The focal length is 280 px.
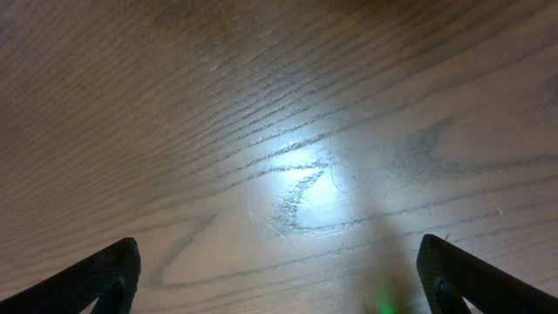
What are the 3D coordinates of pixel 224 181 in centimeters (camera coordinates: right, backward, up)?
(-3.4, -18.7, -1.7)

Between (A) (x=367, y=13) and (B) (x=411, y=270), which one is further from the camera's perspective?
(B) (x=411, y=270)

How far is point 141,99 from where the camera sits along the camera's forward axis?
0.547 feet

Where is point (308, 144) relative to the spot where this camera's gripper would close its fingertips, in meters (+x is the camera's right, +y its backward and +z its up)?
(0.019, -0.073, 0.042)

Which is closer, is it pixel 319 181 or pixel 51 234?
pixel 319 181

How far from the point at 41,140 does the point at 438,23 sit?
0.811 ft

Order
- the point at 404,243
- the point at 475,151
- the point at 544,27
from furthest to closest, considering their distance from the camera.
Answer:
1. the point at 404,243
2. the point at 475,151
3. the point at 544,27

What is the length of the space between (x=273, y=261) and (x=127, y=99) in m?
0.152

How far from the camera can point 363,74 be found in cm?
14.6

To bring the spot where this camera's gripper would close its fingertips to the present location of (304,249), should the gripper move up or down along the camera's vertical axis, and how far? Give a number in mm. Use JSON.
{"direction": "down", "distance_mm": 35}

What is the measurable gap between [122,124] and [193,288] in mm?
152

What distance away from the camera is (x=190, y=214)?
20.4 cm

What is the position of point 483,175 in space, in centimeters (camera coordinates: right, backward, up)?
(12.2, -16.5, -1.2)

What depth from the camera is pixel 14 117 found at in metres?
0.182

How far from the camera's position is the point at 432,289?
0.086 metres

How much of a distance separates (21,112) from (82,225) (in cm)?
9.4

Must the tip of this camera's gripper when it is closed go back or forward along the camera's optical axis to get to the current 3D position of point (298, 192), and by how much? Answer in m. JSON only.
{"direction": "forward", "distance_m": 0.090}

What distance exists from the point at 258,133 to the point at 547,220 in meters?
0.187

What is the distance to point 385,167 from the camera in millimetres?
170

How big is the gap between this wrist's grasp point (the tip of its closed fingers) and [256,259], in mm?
132

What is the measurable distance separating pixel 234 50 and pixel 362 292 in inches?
7.93

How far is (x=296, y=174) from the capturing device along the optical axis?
179 mm

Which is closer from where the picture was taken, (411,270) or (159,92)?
(159,92)

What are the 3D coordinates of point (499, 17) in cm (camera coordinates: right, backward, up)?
(10.2, -12.8, 6.3)

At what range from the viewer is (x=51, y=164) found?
197 millimetres

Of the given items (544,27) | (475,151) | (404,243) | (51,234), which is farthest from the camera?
(51,234)

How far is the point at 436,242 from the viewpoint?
84 millimetres
